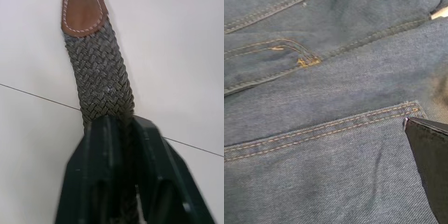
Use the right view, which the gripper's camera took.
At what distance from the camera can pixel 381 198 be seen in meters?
0.197

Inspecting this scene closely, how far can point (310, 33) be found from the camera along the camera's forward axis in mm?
250

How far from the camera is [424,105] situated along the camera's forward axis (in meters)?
0.239

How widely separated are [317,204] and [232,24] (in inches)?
6.76

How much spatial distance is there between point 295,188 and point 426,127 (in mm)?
111

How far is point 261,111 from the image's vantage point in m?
0.193

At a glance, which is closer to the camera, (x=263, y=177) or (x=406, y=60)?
(x=263, y=177)

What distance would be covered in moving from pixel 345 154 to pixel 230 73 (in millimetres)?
106

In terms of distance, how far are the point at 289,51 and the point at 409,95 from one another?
103 millimetres

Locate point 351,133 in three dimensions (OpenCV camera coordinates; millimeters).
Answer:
(11, 15, 211)

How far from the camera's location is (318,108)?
0.208 meters

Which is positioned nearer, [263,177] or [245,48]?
[263,177]

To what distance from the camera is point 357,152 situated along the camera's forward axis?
20.6 cm

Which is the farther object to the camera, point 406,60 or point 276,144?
point 406,60

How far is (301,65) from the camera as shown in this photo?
227 millimetres

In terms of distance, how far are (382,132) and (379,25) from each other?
103 mm

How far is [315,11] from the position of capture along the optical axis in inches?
10.56

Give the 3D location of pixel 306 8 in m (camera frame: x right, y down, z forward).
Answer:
(-0.029, -0.099, 0.269)

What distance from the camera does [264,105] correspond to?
19.5cm

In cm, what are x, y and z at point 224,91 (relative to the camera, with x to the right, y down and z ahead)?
(-8.1, -1.5, 19.8)

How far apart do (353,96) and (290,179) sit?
0.079m
